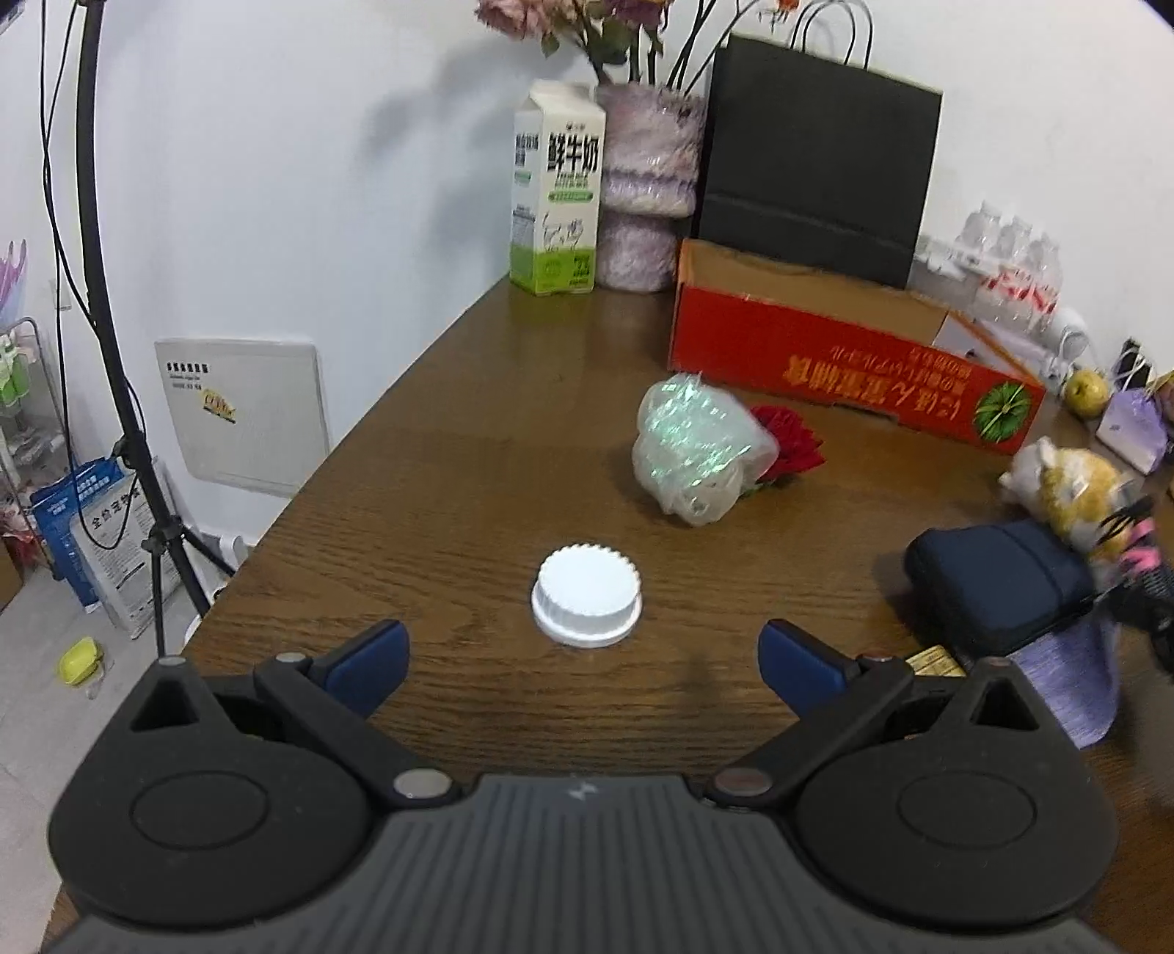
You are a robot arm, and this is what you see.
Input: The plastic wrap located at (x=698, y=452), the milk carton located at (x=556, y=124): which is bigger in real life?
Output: The milk carton.
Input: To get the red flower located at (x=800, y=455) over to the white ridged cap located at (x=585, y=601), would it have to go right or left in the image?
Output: Left.
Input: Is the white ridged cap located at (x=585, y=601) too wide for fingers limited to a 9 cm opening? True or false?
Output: False.
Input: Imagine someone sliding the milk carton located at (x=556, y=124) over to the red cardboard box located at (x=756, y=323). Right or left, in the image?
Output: Right.
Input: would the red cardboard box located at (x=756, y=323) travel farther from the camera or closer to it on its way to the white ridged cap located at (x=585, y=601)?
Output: Closer.
